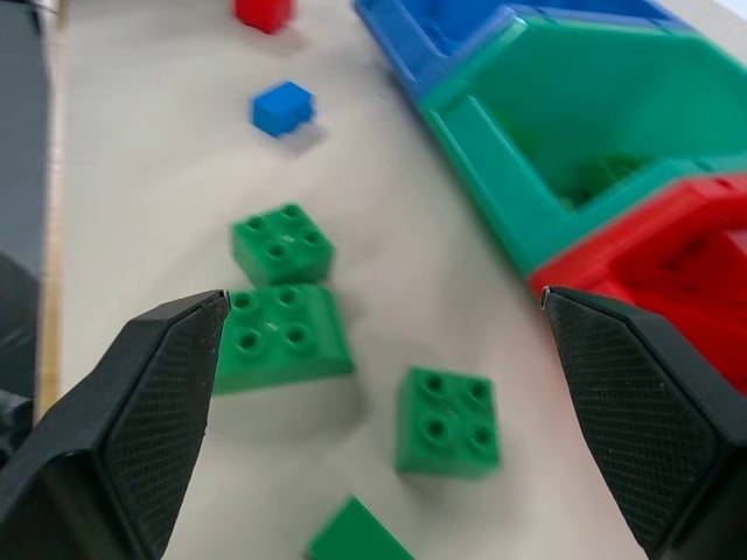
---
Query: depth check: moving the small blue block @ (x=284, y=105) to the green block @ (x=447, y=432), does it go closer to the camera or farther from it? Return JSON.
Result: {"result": "closer"}
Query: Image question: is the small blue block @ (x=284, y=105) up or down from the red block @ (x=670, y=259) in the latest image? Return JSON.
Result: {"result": "up"}
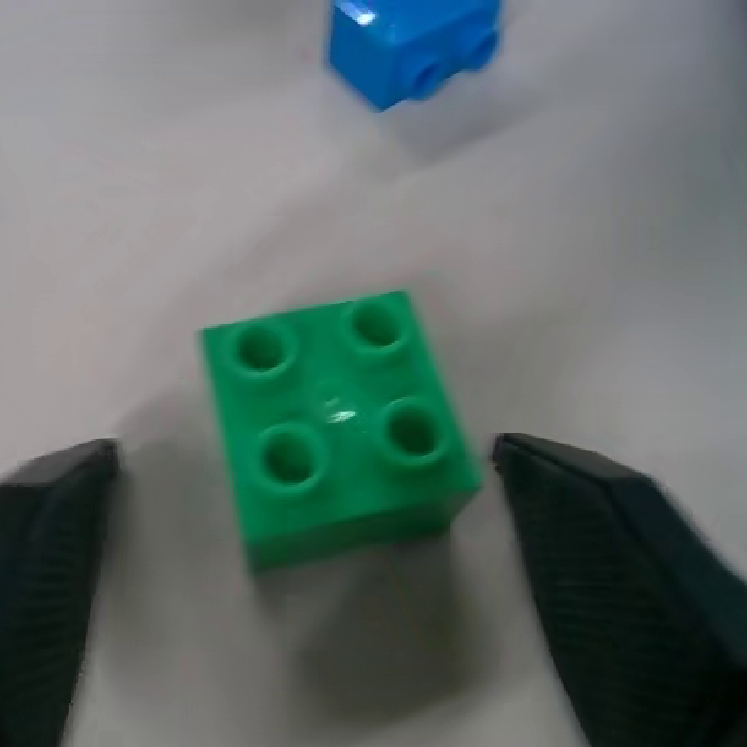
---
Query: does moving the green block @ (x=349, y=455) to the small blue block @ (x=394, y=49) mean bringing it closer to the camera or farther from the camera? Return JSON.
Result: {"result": "farther"}
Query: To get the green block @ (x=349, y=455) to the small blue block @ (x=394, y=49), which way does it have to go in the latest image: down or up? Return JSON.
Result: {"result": "up"}
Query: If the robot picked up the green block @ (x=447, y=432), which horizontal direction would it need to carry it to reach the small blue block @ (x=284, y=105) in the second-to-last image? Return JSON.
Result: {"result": "left"}
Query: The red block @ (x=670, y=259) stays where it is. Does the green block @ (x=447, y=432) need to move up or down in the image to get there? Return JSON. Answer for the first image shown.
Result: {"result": "up"}
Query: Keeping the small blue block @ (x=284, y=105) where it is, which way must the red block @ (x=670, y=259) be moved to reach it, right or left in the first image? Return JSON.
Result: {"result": "left"}
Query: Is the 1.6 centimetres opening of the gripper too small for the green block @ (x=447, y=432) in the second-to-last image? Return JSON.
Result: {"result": true}
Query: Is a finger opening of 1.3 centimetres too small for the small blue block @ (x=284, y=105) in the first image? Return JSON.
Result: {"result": true}
